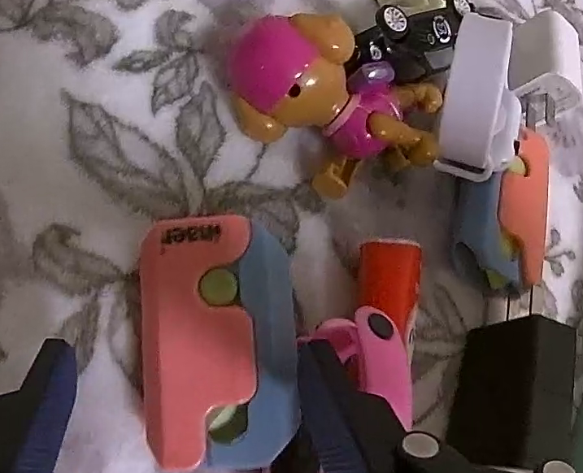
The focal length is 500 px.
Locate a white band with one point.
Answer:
(473, 103)

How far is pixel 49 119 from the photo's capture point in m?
0.149

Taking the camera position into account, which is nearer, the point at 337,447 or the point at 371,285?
the point at 337,447

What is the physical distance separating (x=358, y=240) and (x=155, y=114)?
0.083 metres

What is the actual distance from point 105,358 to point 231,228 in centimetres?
5.4

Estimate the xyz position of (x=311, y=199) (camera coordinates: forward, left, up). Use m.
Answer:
(0.174, -0.007, 0.013)

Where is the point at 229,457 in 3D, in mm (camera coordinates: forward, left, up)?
(123, 14, -59)

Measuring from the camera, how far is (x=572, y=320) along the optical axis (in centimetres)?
20.7

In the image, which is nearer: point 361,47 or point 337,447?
point 337,447

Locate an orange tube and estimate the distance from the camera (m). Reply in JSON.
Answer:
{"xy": [389, 275], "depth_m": 0.152}

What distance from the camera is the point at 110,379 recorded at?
13.6 centimetres

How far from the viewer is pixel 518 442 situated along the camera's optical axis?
135 millimetres

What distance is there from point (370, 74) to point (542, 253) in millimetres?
97

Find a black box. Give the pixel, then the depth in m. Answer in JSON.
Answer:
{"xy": [511, 380], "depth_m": 0.150}

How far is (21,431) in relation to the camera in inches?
2.84

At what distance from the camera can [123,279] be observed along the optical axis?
0.477ft

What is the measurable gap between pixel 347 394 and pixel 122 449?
0.253 feet

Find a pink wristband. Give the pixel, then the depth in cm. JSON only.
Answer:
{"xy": [372, 362], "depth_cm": 13.1}

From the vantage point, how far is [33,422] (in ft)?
0.250

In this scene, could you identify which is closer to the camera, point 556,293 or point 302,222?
point 302,222

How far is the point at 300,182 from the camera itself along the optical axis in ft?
0.572
